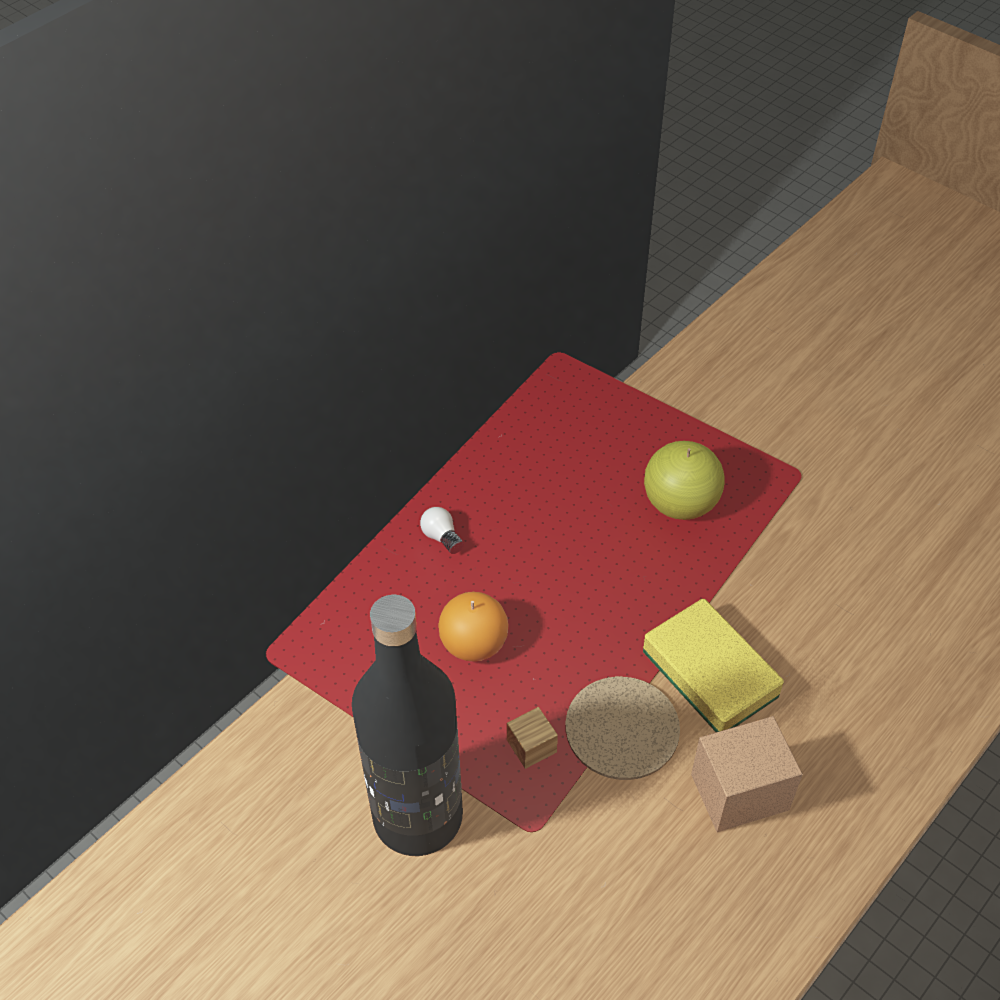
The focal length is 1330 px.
Given 200 cm, is the sponge near (712, 666) nearer the camera than that?
Yes.
What depth does the camera see the bulb near (441, 528) at, in cm? Tell me briefly.
Looks like 127.3 cm.
Has the coaster near (622, 728) got more than 200 cm of space between it and the camera?
No.
Compared to the surface at (349, 684), how much farther from the lens is the surface at (914, 882), in cm? Tell me briefly.
I'd say 50.7 cm.
Is the separation between the box near (745, 773) and the camera under 50 cm?
No.
Estimate the true distance between the surface at (780, 686) and the sponge near (712, 666). Answer in cm. Tell me briefly.
About 6.1 cm.
